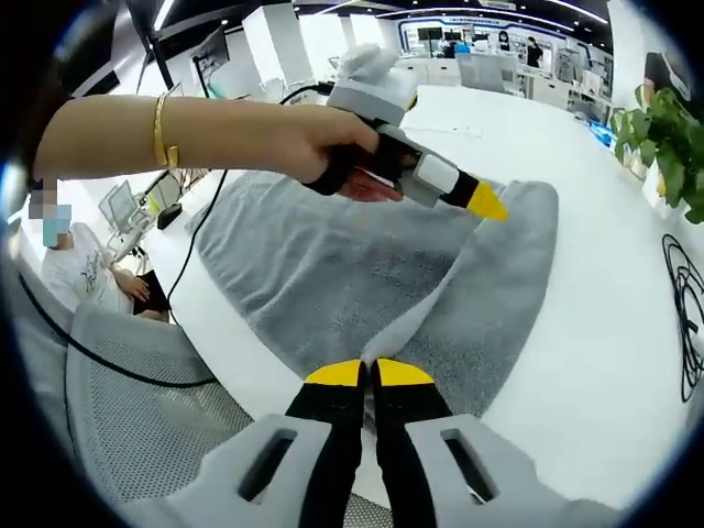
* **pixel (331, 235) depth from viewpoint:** 28.0 cm
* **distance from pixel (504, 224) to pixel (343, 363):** 24.3 cm
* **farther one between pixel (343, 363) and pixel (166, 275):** Pixel (166, 275)
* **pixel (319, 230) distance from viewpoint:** 29.2 cm
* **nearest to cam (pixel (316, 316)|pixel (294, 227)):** Pixel (316, 316)
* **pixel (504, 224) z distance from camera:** 24.1 cm
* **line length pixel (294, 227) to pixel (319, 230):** 4.2 cm
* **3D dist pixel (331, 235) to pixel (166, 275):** 34.3 cm
